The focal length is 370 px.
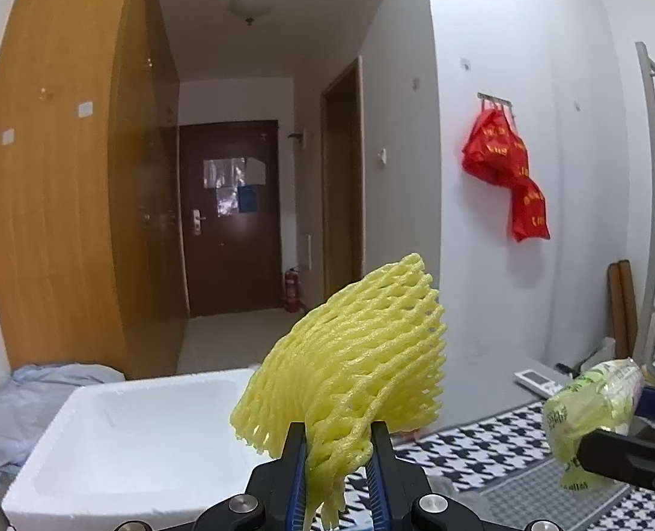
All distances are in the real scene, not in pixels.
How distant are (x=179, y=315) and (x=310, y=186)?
5.239ft

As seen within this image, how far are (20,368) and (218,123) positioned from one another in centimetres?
309.8

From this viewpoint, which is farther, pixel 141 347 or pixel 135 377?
pixel 141 347

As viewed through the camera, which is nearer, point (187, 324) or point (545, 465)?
point (545, 465)

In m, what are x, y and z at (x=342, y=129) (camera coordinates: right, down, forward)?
(0.108, -1.080, 2.775)

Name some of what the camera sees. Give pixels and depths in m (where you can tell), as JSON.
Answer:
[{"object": "white foam box", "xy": [141, 435], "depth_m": 0.278}, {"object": "yellow foam net", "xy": [357, 375]}]

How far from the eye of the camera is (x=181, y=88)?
339.9 centimetres

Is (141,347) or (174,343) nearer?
(141,347)

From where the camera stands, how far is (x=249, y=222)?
3.798 metres

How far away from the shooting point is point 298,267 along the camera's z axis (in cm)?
389.7

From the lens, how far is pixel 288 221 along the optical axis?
3920 millimetres

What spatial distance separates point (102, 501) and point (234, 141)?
12.736 feet

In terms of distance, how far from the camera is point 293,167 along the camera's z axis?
385.6 cm

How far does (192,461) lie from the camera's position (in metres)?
0.294

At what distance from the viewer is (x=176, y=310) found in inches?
110.80

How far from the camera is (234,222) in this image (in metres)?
3.751

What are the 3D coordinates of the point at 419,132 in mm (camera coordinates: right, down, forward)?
(396, -604, 1543)

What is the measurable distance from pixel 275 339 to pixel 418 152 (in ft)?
6.632
